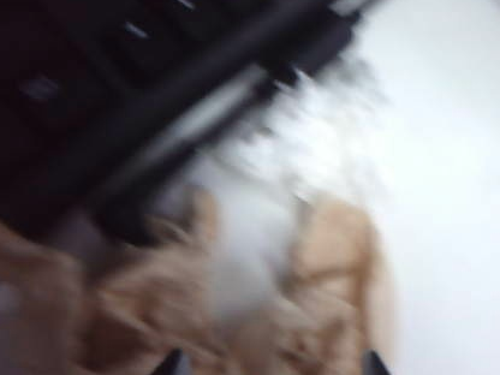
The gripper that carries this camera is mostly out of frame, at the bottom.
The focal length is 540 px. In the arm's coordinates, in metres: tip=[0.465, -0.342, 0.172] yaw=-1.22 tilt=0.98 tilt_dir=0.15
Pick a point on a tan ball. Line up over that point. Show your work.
Tan ball: at (295, 319)
Going straight down, the gripper lands at: (225, 369)
Gap right in the image ≈ 0.018 m
Gap up in the image ≈ 0.015 m
Image right, in the arm's axes = (cos(yaw), sin(yaw)) = (cos(-1.22), sin(-1.22)) = (0.344, -0.939)
Image up, in the arm's axes = (-sin(yaw), cos(yaw)) = (0.939, 0.344)
Move = gap right · image right + gap up · image up = 0.018 · (0.344, -0.939) + 0.015 · (0.939, 0.344) = (0.020, -0.012) m
New position = tip + move = (0.465, -0.342) + (0.020, -0.012) = (0.485, -0.354) m
Length of the move = √(0.020² + (-0.012)²) = 0.023 m
Lined up before moving (within 0.02 m)? 0.023 ≥ 0.02, so no
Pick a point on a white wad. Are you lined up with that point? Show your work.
White wad: at (311, 125)
Going straight down, the gripper lands at: (225, 369)
Gap right in the image ≈ 0.018 m
Gap up in the image ≈ 0.071 m
Image right, in the arm's axes = (cos(yaw), sin(yaw)) = (cos(-1.22), sin(-1.22)) = (0.344, -0.939)
Image up, in the arm's axes = (-sin(yaw), cos(yaw)) = (0.939, 0.344)
Move = gap right · image right + gap up · image up = 0.018 · (0.344, -0.939) + 0.071 · (0.939, 0.344) = (0.073, 0.008) m
New position = tip + move = (0.465, -0.342) + (0.073, 0.008) = (0.538, -0.334) m
Length of the move = √(0.073² + 0.008²) = 0.073 m
Lined up (within 0.02 m)? 0.073 ≥ 0.02, so no
